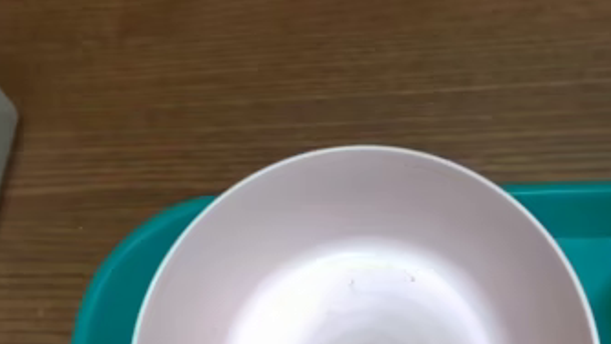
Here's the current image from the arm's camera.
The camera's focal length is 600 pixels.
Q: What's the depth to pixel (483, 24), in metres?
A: 0.257 metres
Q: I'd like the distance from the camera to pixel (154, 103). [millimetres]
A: 267 millimetres
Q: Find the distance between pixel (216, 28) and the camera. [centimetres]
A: 28.3 centimetres
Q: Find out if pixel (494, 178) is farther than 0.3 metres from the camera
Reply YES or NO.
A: NO
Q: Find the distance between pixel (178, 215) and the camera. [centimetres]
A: 21.9 centimetres
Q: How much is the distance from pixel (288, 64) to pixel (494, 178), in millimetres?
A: 103 millimetres
